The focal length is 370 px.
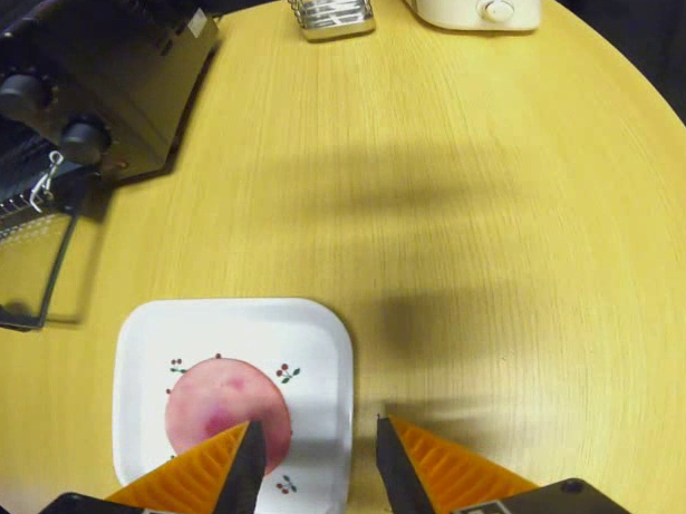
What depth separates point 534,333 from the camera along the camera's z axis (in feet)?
0.586

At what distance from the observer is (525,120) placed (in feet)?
0.740

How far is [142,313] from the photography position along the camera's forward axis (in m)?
0.224

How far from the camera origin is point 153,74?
0.747 ft

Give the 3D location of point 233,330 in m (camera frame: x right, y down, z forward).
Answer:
(-0.067, 0.052, 0.213)

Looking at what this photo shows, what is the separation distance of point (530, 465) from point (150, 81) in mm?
394

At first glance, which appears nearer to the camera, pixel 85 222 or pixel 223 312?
pixel 223 312

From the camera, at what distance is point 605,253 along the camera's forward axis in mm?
183

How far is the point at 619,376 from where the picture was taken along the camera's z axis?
0.514ft

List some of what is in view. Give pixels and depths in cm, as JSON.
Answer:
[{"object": "black toaster oven", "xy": [85, 112], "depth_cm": 18.1}, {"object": "wooden tabletop", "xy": [486, 228], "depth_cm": 20.5}, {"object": "white square plate", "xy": [309, 350], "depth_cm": 20.0}]

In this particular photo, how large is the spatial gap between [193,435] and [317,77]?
0.329 meters

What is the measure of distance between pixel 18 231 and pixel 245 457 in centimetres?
42.8

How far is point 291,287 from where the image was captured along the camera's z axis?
0.714 feet

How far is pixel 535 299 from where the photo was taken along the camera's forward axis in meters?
0.185

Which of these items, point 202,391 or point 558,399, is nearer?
point 558,399

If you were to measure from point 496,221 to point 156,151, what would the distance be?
9.81 inches

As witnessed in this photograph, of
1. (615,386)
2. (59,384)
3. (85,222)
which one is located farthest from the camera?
(85,222)

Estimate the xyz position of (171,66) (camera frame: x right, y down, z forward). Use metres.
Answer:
(-0.145, -0.195, 0.252)
